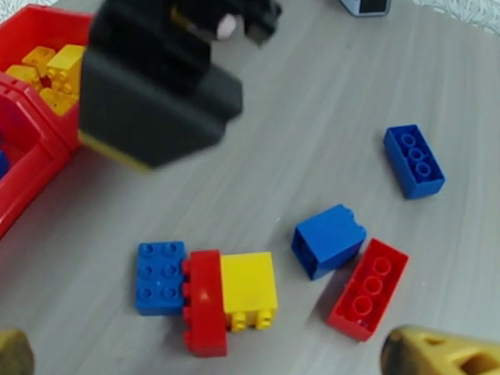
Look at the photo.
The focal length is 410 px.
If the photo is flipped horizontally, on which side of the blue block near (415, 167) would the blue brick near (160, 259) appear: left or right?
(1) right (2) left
(1) right
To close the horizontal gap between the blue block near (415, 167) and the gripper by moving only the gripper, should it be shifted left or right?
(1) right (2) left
(1) right
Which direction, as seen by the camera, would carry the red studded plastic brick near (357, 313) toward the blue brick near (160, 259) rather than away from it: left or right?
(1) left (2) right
(1) left
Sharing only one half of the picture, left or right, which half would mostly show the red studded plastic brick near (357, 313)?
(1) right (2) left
(1) right
